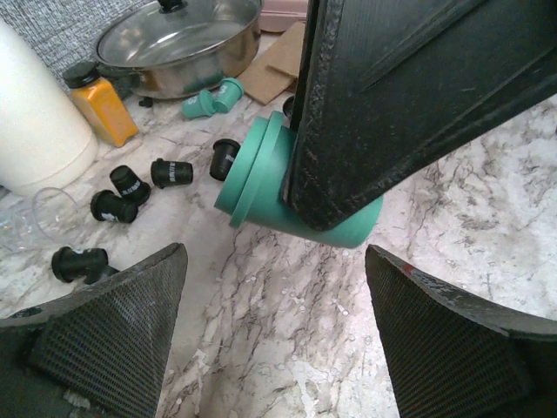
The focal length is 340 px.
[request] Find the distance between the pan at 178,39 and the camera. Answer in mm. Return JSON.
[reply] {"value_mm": 603}
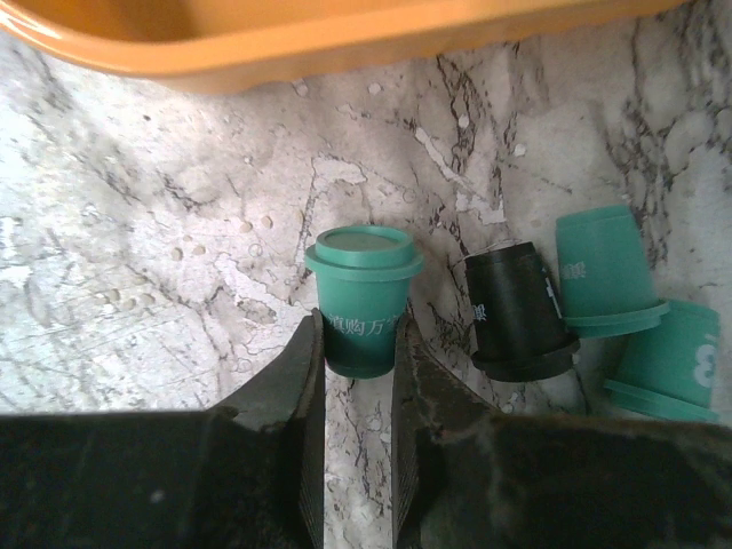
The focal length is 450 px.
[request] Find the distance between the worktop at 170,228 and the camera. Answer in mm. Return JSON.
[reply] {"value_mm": 155}
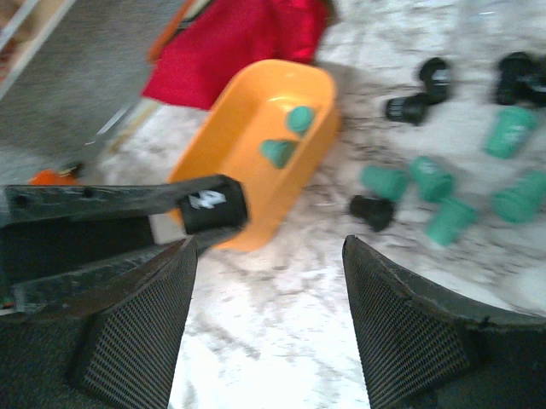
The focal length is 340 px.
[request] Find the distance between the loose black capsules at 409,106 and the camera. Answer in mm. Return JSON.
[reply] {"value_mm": 357}
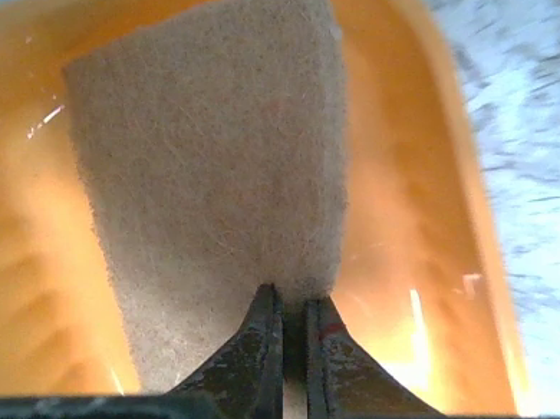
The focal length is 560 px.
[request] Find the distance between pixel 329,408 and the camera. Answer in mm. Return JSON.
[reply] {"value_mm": 73}
